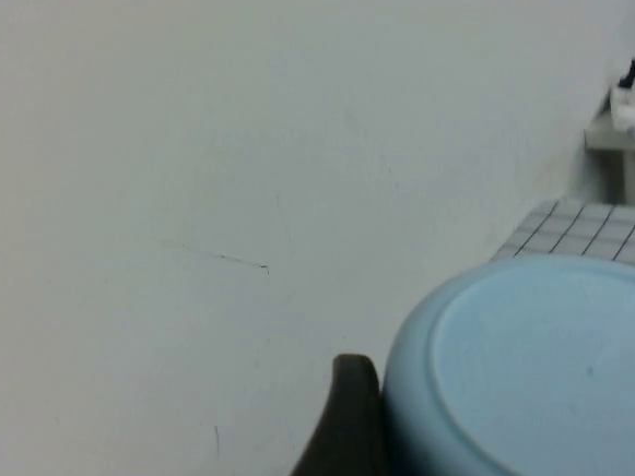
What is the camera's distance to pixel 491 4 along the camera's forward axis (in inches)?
33.15

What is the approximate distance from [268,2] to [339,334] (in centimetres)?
34.1

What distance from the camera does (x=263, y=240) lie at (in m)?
0.598

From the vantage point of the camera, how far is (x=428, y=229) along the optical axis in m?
0.817

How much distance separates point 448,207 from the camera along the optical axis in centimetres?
84.4

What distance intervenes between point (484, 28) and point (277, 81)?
0.378m

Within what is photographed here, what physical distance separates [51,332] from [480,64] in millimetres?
620

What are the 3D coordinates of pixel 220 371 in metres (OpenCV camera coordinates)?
(-0.085, 0.117, 0.581)

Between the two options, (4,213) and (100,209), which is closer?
(4,213)

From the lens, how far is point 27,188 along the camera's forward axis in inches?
16.65

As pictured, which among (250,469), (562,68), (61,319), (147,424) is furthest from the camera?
(562,68)

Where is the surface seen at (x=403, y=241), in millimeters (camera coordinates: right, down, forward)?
(101, 4, 776)

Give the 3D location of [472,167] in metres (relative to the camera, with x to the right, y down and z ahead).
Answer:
(0.204, -0.093, 0.878)

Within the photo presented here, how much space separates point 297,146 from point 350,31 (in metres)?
0.129

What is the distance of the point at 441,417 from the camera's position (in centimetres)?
9.0

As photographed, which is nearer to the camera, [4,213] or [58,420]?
[4,213]

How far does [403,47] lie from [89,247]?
16.20 inches

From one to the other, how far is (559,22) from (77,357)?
33.76 inches

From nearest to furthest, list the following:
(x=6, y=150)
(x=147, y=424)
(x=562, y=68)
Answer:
1. (x=6, y=150)
2. (x=147, y=424)
3. (x=562, y=68)

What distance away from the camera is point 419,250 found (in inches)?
31.72

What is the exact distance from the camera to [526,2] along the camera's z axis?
0.912 metres

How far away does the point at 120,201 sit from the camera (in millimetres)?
478

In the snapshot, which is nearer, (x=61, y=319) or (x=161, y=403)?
(x=61, y=319)
